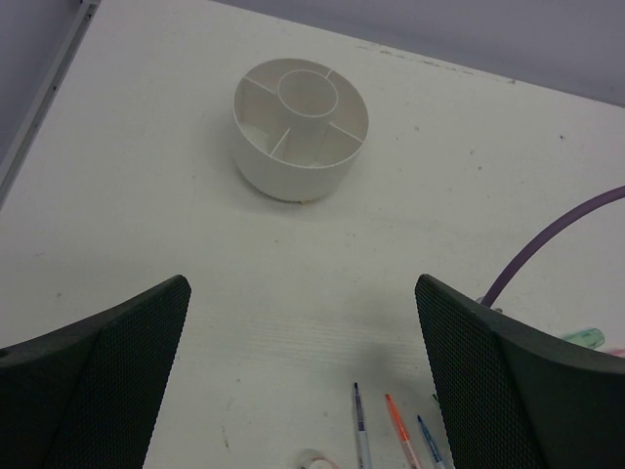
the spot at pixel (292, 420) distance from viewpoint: 37 centimetres
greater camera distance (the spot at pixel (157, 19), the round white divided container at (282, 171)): the spot at pixel (157, 19)
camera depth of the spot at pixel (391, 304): 44 centimetres
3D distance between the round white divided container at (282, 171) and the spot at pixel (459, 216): 26 centimetres
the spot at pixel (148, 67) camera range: 49 centimetres
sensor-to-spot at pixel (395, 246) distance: 47 centimetres
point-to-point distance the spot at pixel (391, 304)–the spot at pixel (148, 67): 43 centimetres
